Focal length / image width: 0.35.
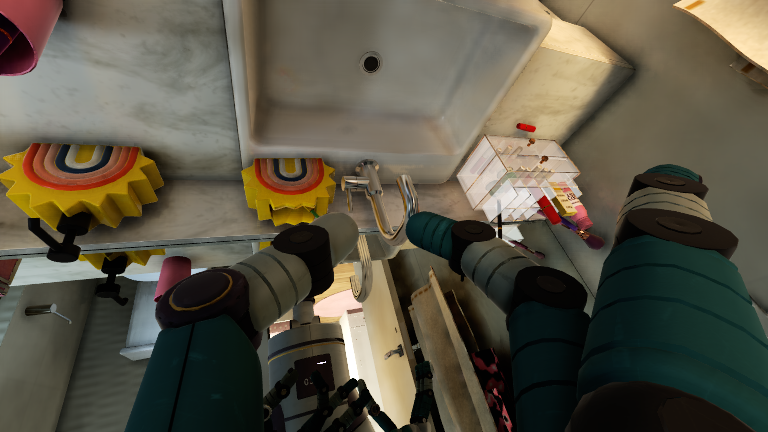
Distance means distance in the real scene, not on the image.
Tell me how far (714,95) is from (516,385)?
0.70m

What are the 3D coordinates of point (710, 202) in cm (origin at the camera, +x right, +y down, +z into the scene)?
(56.3, -2.3, 50.3)

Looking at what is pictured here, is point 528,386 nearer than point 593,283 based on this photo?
Yes

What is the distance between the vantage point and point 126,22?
1.084 feet

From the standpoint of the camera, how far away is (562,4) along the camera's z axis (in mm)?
731

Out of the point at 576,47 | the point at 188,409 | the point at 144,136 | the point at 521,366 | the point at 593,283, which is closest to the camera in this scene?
the point at 188,409

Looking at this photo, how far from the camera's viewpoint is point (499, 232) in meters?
0.60

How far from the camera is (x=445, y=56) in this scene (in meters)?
0.57

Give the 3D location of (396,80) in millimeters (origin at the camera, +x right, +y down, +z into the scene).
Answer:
(25, -275, 593)

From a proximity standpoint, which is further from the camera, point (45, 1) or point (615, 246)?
point (45, 1)

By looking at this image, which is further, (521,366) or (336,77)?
(336,77)

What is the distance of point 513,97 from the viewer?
571 millimetres

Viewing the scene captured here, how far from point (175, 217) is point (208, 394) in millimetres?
507

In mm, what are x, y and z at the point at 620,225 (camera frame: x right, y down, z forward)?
(96, 4, 118)

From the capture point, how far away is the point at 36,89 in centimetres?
36.2

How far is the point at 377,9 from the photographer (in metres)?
0.47

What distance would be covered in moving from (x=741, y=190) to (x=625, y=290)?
0.65 meters

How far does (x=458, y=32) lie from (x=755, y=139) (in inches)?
19.69

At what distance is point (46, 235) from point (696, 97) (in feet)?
3.23

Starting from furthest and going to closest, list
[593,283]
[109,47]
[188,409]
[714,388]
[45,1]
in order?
[593,283]
[109,47]
[45,1]
[188,409]
[714,388]

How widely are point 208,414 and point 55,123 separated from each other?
21.50 inches

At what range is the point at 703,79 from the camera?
1.656ft

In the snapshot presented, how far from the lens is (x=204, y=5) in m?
0.34
